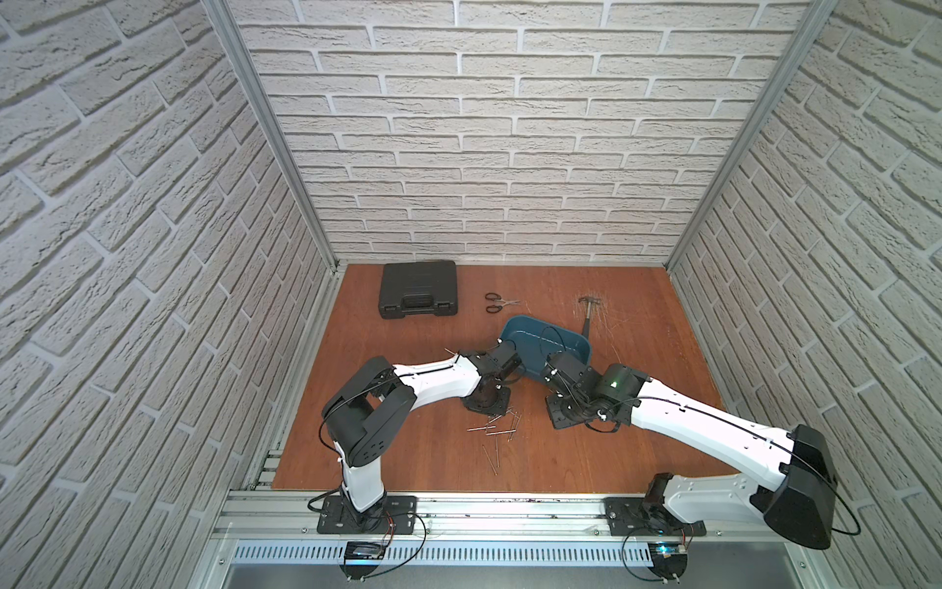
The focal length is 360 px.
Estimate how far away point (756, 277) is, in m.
0.880
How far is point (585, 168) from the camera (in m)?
0.996
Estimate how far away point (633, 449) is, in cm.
84.9
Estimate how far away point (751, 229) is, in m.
0.899
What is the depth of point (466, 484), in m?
0.799
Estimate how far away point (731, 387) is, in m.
0.969
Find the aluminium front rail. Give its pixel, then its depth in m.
(463, 520), 0.764 m
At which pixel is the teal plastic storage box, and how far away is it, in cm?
(534, 341), 104.1 cm
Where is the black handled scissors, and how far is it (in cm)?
(492, 308), 111.1 cm
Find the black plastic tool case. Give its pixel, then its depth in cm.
(408, 287), 110.5 cm
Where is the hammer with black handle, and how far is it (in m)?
(590, 301), 1.122 m
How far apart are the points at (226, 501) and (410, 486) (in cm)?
39.5
